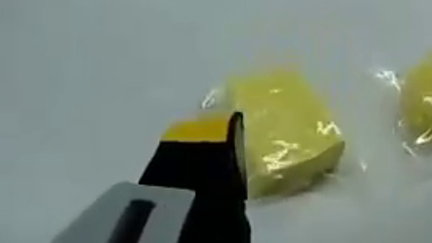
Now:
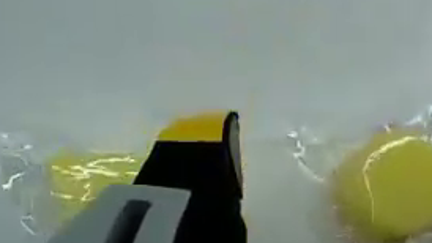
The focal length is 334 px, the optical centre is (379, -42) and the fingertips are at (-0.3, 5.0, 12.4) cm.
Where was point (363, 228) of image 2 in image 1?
[425, 125]
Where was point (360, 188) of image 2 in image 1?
[419, 98]
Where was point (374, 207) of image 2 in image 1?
[430, 111]
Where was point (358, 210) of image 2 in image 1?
[420, 112]
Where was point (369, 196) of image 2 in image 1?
[425, 98]
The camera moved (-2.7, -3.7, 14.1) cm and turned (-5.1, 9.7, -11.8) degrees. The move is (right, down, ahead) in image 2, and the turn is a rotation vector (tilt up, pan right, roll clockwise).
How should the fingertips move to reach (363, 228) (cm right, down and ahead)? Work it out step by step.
Same point in image 1: (425, 125)
Lens distortion: too large to triangulate
Estimated depth ≈ 15.8 cm
Right of the camera ≈ -1.0 cm
Down from the camera ≈ 16.8 cm
Offset = (right, down, depth) - fingertips = (-1.0, 16.8, 15.8) - (-0.3, 5.0, 12.4) = (-0.7, 11.8, 3.4) cm
Would the fingertips close on that exact spot? no
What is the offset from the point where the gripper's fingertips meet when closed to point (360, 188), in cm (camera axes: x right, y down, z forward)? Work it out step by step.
Same point in image 1: (419, 98)
Lens distortion: too large to triangulate
Estimated depth ≈ 16.4 cm
Right of the camera ≈ -1.1 cm
Down from the camera ≈ 13.6 cm
Offset = (right, down, depth) - fingertips = (-1.1, 13.6, 16.4) - (-0.3, 5.0, 12.4) = (-0.8, 8.6, 4.0) cm
Would the fingertips close on that exact spot? no
